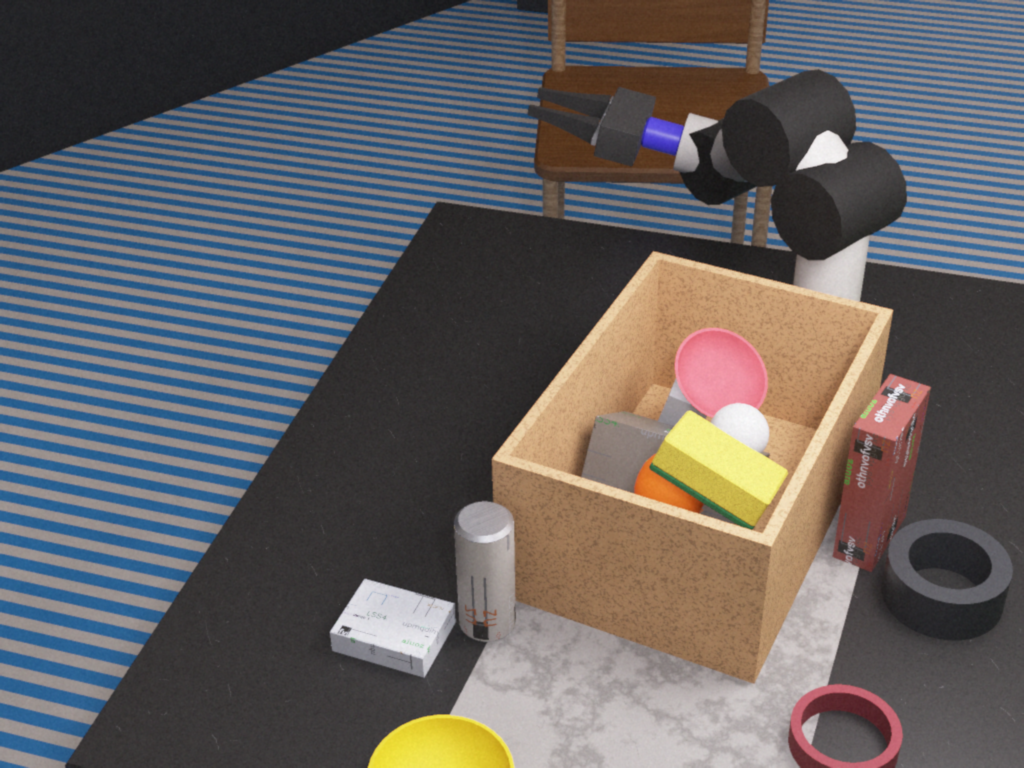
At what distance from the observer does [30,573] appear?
98.24 inches

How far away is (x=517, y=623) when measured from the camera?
4.598 ft

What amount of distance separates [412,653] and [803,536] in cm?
37.3

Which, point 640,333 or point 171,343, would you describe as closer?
point 640,333

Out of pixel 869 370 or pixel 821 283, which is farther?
pixel 821 283

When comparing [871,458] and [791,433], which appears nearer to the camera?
[871,458]

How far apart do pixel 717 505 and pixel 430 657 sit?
29.5cm

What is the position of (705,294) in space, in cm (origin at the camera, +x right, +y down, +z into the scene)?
(20.6, -9.5, 158.4)

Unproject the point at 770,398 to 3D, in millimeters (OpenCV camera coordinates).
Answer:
(281, 16, 1622)

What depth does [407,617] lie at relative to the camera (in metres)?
1.374

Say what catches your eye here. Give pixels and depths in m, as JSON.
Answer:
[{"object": "can", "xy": [485, 571], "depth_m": 1.323}]

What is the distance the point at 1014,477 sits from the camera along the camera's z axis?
1555mm

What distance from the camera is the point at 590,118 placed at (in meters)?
1.939

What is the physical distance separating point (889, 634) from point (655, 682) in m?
0.228

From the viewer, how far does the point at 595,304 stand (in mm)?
1821

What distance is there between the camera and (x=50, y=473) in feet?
8.854

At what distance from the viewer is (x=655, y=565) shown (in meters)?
1.310

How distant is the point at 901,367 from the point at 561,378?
49.2 cm
